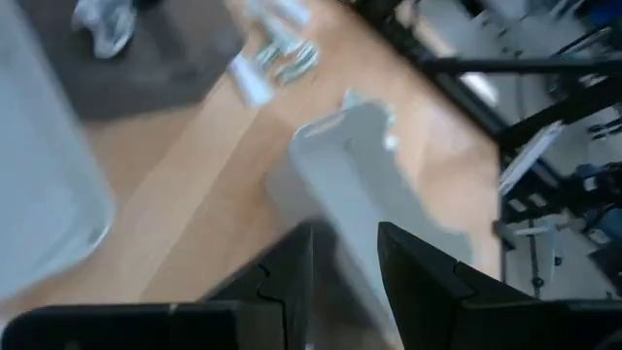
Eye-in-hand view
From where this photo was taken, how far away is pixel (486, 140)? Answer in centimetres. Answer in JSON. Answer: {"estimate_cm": 60.5}
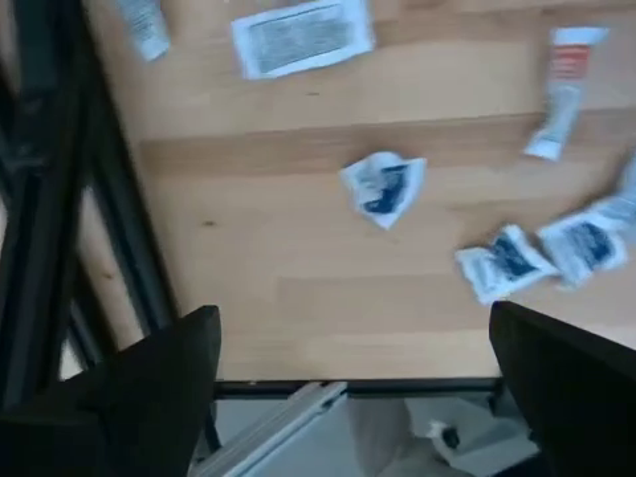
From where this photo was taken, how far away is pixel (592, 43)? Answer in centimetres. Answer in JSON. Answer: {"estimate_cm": 19.4}
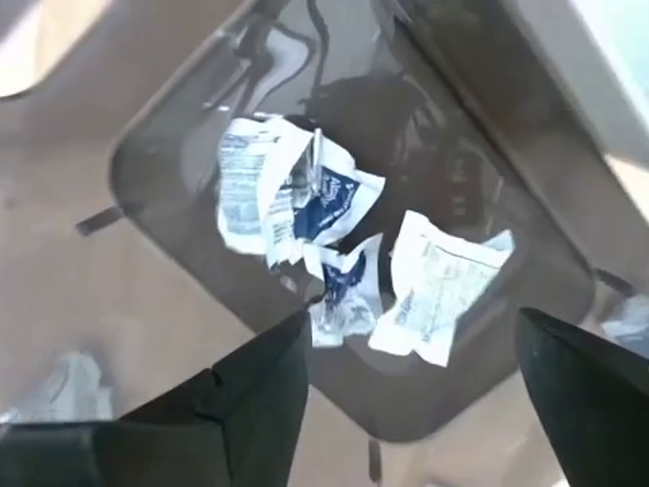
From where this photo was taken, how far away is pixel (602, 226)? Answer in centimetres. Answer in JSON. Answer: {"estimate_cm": 16.0}
